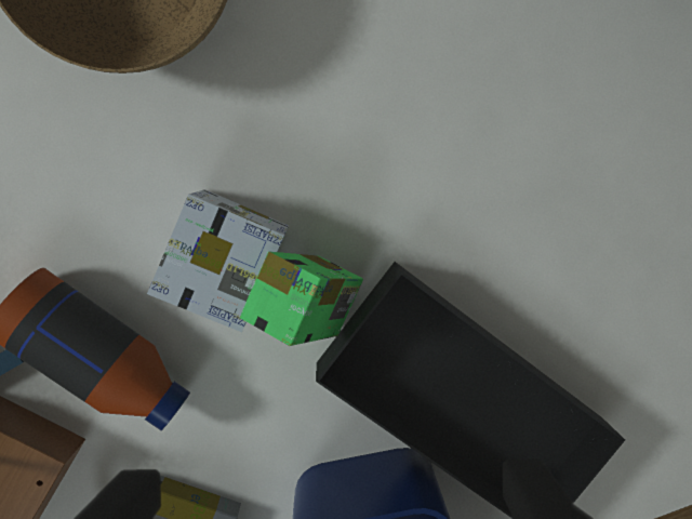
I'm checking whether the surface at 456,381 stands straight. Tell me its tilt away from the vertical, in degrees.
90 degrees

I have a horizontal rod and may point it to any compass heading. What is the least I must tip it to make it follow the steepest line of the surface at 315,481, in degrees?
90 degrees

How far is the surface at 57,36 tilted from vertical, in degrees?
27 degrees

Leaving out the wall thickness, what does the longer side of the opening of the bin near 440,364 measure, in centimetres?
19.2 centimetres

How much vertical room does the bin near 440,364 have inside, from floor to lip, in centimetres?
3.8 centimetres

